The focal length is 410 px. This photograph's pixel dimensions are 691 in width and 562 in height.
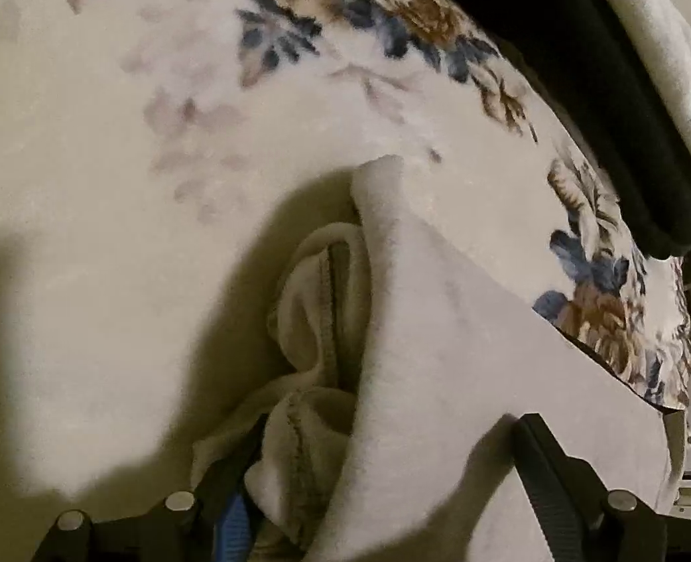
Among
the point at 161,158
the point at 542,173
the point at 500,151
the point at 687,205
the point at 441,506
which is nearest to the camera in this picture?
the point at 441,506

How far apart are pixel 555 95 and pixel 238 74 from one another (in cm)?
26.4

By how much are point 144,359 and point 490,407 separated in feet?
0.322

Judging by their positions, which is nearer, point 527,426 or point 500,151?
point 527,426

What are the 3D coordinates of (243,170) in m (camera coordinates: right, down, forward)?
(-0.034, -0.036, 0.127)

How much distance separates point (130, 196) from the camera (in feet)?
0.345

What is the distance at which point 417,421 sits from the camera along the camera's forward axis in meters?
0.092

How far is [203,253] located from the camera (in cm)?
11.6

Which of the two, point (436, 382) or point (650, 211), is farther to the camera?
point (650, 211)

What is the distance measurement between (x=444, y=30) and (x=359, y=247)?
0.182 m

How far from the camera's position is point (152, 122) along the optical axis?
0.365 feet

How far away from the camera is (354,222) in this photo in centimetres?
14.7

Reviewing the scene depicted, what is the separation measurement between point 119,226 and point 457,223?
0.453 feet

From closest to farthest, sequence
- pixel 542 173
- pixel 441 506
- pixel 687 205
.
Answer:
pixel 441 506 → pixel 542 173 → pixel 687 205

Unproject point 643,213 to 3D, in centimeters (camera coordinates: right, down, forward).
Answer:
(30.1, -7.6, 32.9)

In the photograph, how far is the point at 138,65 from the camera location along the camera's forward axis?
109 millimetres

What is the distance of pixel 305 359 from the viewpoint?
0.368 ft

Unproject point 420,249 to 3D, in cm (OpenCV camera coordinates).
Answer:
(2.1, -0.9, 11.1)

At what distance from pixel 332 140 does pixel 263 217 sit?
0.143 ft

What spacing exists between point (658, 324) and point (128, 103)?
0.481 m

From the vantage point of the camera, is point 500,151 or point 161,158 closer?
point 161,158

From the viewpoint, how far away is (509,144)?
219mm

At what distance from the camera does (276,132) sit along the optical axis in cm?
13.6
